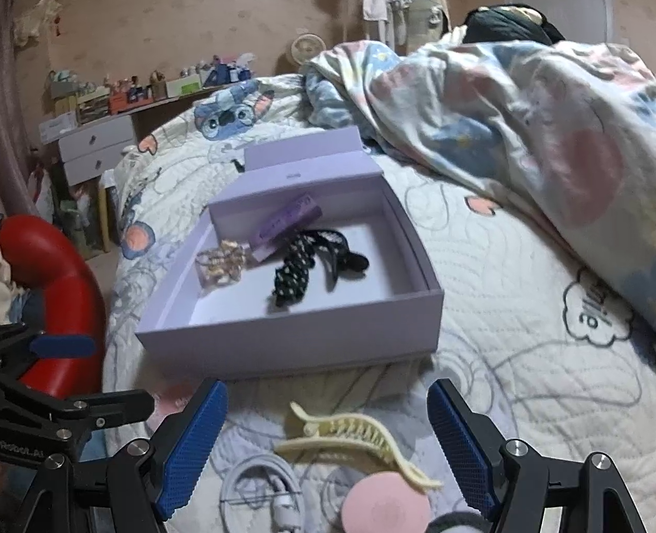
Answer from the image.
Seen from the camera, the spot at (218, 29) lies at a depth of 149.1 centimeters.
The range from the camera to the spot at (463, 509) is 14.0 centimeters.
The extra depth of the spot at (262, 231) over the spot at (205, 409) is 27.1 centimeters.
In this image, the depth of the spot at (421, 524) is roughly 12.6 centimeters.
The estimated depth of the spot at (100, 219) from the camera is 136.4 centimeters.
